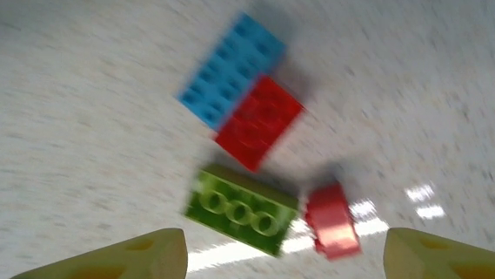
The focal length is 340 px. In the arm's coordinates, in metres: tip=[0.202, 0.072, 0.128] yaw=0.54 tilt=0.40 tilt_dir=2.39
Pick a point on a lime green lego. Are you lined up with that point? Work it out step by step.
Lime green lego: at (230, 202)
Spot straight below the gripper: (306, 160)
Gap right in the picture ~ -0.044 m
Gap up in the picture ~ -0.023 m
Picture right, in the arm's axes = (cos(yaw), sin(yaw)) = (cos(0.54), sin(0.54)) = (0.858, 0.514)
Picture up, in the arm's axes = (-sin(yaw), cos(yaw)) = (-0.514, 0.858)
Move = gap right * picture right + gap up * picture up = -0.044 * (0.858, 0.514) + (-0.023) * (-0.514, 0.858) = (-0.026, -0.042) m
New position = tip + move = (0.202, 0.072) + (-0.026, -0.042) = (0.176, 0.030) m
Length of the move = sqrt((-0.026)**2 + (-0.042)**2) = 0.049 m
Lined up (within 0.02 m)? 0.049 >= 0.02, so no
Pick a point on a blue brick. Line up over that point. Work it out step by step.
Blue brick: at (248, 51)
Spot straight below the gripper: (306, 160)
Gap right in the picture ~ -0.031 m
Gap up in the picture ~ 0.065 m
Picture right, in the arm's axes = (cos(yaw), sin(yaw)) = (cos(0.54), sin(0.54)) = (0.858, 0.514)
Picture up, in the arm's axes = (-sin(yaw), cos(yaw)) = (-0.514, 0.858)
Move = gap right * picture right + gap up * picture up = -0.031 * (0.858, 0.514) + 0.065 * (-0.514, 0.858) = (-0.060, 0.040) m
New position = tip + move = (0.202, 0.072) + (-0.060, 0.040) = (0.142, 0.112) m
Length of the move = sqrt((-0.060)**2 + 0.040**2) = 0.072 m
Lined up already (within 0.02 m)? 0.072 >= 0.02, so no
